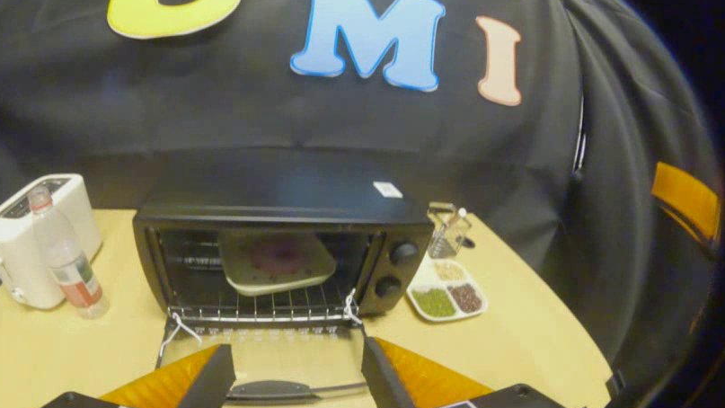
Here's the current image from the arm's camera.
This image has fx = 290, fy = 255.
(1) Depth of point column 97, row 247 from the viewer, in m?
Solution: 0.366m
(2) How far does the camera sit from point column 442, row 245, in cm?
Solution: 59.1cm
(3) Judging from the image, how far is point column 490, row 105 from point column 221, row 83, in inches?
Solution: 27.8in
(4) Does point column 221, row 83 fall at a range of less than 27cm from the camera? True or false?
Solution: false
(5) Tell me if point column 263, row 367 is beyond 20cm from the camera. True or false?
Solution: true
